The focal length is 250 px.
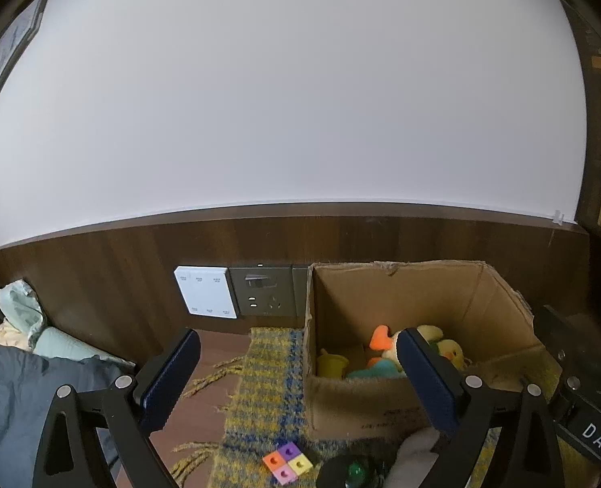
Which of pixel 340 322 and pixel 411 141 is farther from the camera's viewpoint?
pixel 340 322

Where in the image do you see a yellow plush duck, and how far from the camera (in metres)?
(448, 350), 0.245 metres

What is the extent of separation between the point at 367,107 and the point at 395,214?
13.4 cm

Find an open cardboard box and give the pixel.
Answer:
[382, 406]

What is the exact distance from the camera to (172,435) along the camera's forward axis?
0.22m

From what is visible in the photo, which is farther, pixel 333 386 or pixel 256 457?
pixel 256 457

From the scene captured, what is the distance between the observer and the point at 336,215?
28.0 centimetres

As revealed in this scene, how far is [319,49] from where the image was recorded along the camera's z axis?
0.23 m

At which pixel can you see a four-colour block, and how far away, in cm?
[287, 465], 18.1 cm

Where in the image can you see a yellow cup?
(331, 364)

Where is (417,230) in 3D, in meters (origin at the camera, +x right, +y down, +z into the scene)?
(0.140, -0.017, 0.273)

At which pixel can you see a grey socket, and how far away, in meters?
(261, 291), 0.335 meters

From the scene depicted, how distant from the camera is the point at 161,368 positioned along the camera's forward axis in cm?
6.9

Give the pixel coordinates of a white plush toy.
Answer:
(410, 467)

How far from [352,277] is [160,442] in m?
0.34

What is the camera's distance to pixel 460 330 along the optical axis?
30.4cm

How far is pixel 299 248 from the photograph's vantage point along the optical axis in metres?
0.30

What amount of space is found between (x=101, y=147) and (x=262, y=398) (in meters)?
0.48

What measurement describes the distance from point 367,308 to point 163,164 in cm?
34.9

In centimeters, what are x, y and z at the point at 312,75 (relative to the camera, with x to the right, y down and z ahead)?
(1.5, -20.0, 24.6)

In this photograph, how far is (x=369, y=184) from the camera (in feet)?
0.98

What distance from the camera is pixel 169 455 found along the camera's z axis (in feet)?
0.64

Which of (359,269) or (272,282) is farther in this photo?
(272,282)
